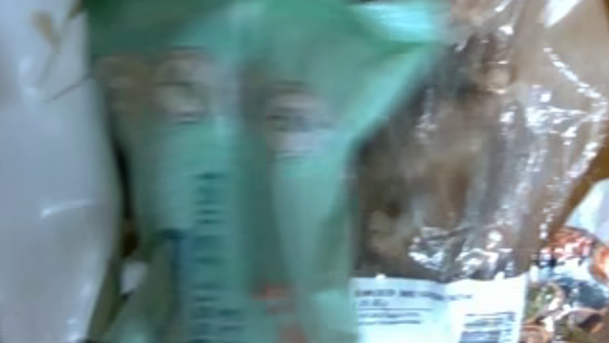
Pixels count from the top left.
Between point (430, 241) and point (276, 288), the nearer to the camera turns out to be point (276, 288).
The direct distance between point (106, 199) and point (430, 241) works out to 8 cm.
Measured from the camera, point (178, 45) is 13 cm away.
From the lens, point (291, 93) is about 12 cm away.
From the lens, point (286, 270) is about 13 cm away.
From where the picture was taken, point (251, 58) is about 12 cm away.
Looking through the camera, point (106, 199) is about 15 cm away.
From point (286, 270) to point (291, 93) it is 4 cm.
